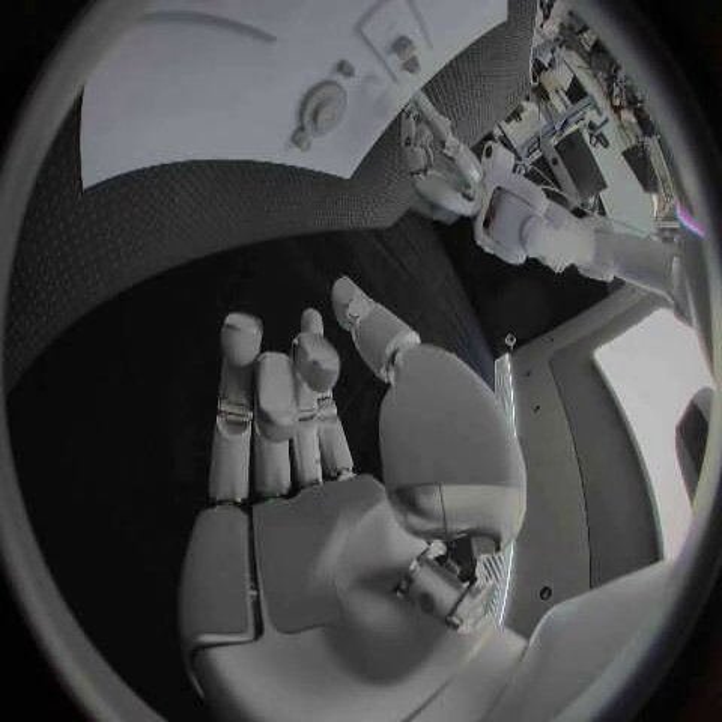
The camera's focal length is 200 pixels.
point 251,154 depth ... 16.6 centimeters
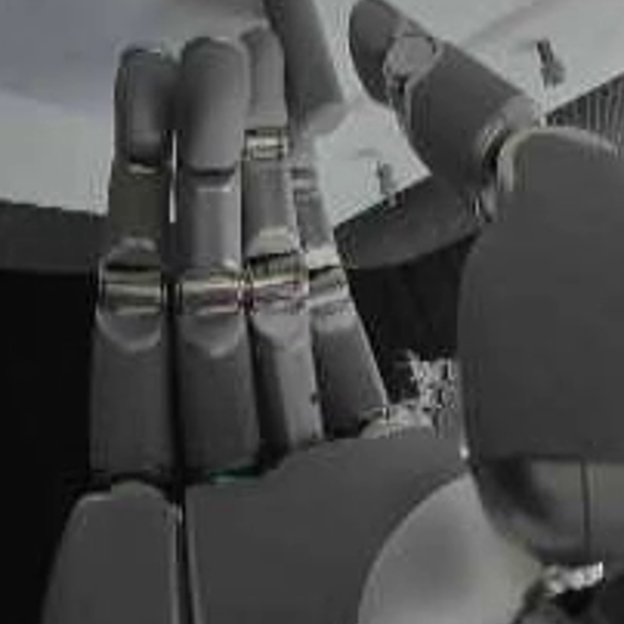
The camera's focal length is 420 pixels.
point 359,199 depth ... 37.1 centimeters
